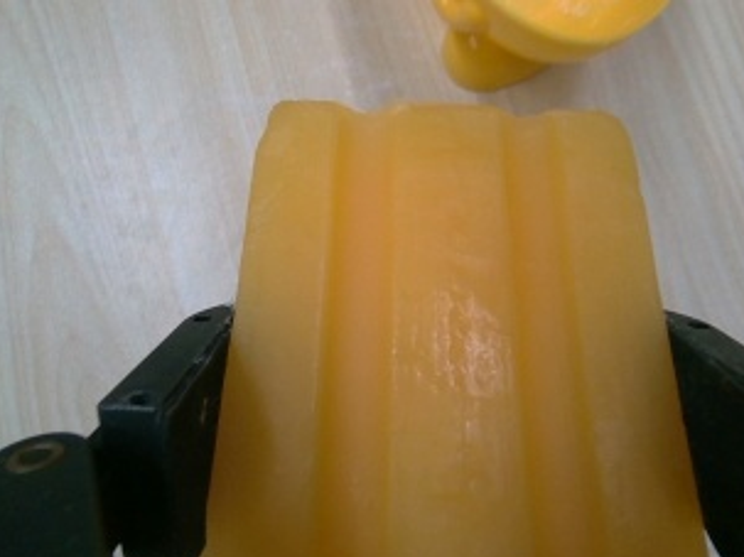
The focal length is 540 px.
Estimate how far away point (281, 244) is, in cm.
8.3
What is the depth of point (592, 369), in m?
0.076
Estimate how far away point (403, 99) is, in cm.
18.2
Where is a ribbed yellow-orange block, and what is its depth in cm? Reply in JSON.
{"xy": [450, 452], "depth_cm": 7.2}
